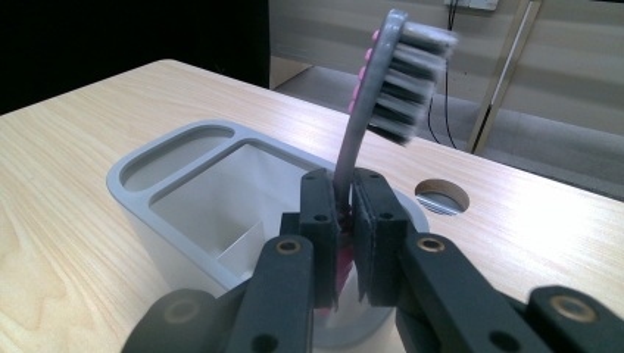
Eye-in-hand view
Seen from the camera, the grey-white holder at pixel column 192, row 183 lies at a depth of 17 cm.
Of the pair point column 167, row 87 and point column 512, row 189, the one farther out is point column 167, row 87.
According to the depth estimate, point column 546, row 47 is 110 cm from the camera.
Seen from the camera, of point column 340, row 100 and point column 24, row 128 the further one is point column 340, row 100.
